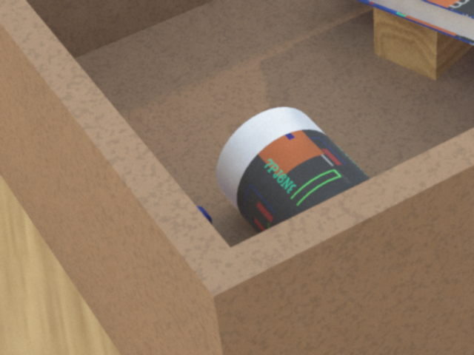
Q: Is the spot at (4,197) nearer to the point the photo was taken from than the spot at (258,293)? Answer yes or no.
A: No
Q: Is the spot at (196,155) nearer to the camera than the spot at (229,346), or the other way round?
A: The spot at (229,346)
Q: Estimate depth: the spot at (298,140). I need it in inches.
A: 16.8 in
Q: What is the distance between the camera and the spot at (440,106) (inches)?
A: 19.6 in
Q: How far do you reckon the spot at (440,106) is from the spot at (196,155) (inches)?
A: 4.0 in
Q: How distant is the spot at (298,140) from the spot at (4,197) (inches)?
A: 5.1 in
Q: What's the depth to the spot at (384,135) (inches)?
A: 19.2 in
